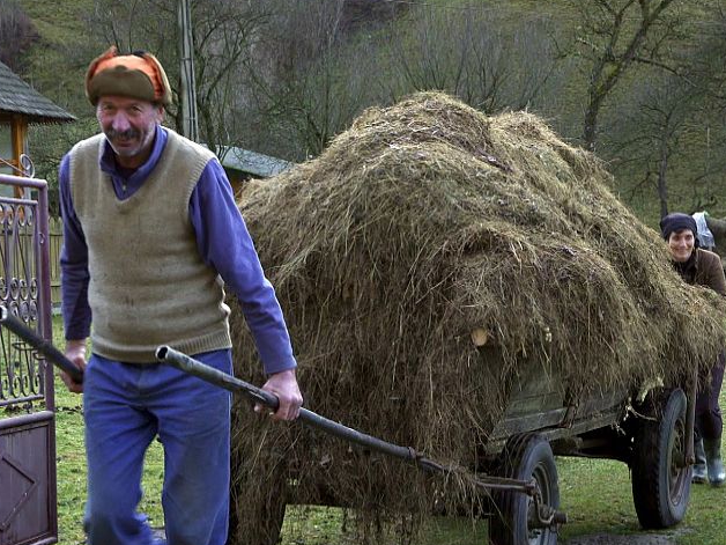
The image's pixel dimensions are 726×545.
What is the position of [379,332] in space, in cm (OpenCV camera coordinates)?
(7, 26, 543)

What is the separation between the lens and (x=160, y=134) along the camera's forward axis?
4030mm

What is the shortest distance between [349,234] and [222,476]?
1.77 meters

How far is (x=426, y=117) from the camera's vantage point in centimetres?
623

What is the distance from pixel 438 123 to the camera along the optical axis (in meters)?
6.20

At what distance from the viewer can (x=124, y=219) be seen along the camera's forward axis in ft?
13.1

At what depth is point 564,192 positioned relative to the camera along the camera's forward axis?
642cm

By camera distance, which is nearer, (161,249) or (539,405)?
(161,249)

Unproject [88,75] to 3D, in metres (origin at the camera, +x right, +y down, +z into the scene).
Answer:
(-0.86, -0.62, 3.92)

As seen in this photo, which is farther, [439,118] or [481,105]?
[481,105]

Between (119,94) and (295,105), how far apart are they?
30.1 meters

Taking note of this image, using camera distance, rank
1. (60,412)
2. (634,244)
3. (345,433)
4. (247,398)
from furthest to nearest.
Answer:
1. (60,412)
2. (634,244)
3. (345,433)
4. (247,398)

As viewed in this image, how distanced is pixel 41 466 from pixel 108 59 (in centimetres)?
291

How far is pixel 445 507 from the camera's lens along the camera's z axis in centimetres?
535

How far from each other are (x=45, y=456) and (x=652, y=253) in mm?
3486

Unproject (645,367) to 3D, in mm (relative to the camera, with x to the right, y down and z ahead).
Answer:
(1508, 506, 6578)

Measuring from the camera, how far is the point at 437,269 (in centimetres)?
539

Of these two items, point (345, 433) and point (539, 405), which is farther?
point (539, 405)

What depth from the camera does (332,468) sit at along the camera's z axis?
542 cm

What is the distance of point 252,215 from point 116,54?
81.9 inches

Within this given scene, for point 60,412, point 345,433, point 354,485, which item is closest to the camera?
point 345,433

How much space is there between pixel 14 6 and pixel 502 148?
6545 centimetres

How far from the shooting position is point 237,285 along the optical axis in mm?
3952
